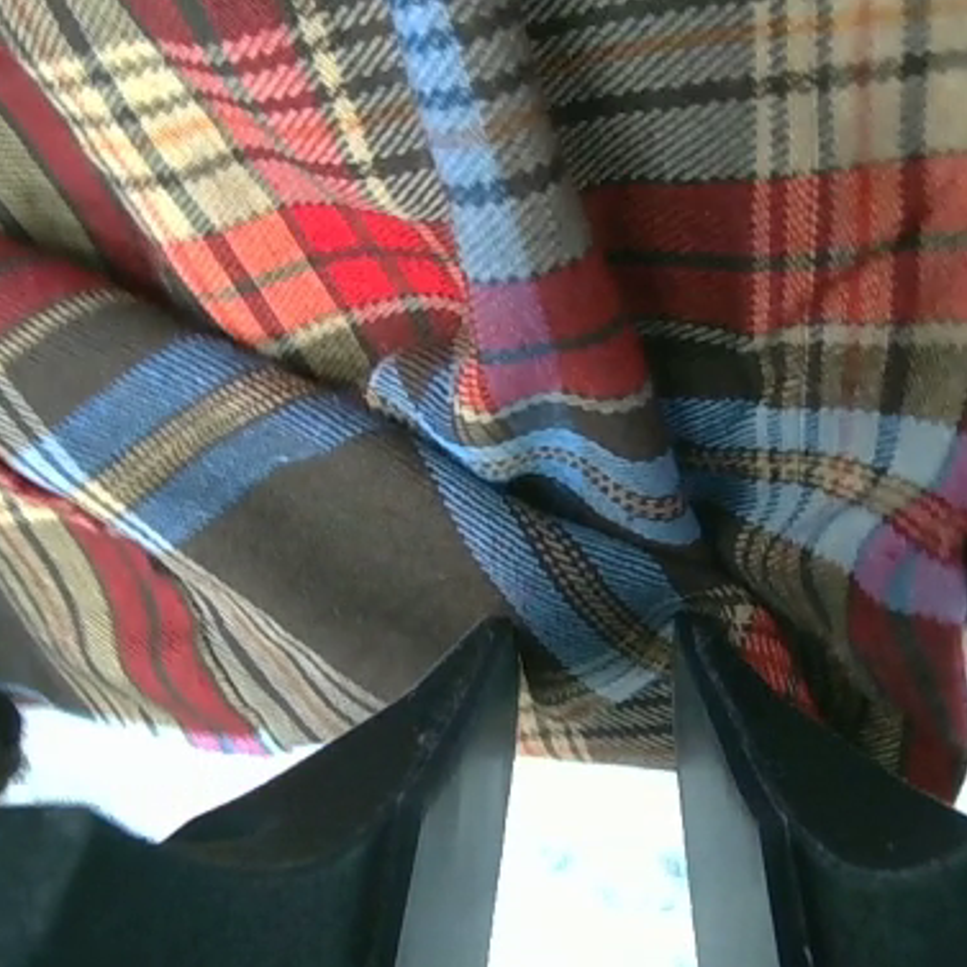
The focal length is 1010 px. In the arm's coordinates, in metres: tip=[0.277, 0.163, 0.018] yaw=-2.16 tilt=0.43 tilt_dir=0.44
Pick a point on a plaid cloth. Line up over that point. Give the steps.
Plaid cloth: at (309, 278)
Spot straight below the gripper: (594, 638)
Gap right in the image ≈ -0.041 m
Gap up in the image ≈ 0.050 m
Image right, in the arm's axes = (cos(yaw), sin(yaw)) = (cos(-2.16), sin(-2.16)) = (-0.556, -0.831)
Image up, in the arm's axes = (-sin(yaw), cos(yaw)) = (0.831, -0.556)
Move = gap right * image right + gap up * image up = -0.041 * (-0.556, -0.831) + 0.050 * (0.831, -0.556) = (0.064, 0.006) m
Goal = tip + move = (0.277, 0.163) + (0.064, 0.006) = (0.341, 0.169) m
Length of the move = sqrt(0.064^2 + 0.006^2) = 0.064 m
Already lined up (within 0.02 m)? 0.064 >= 0.02, so no
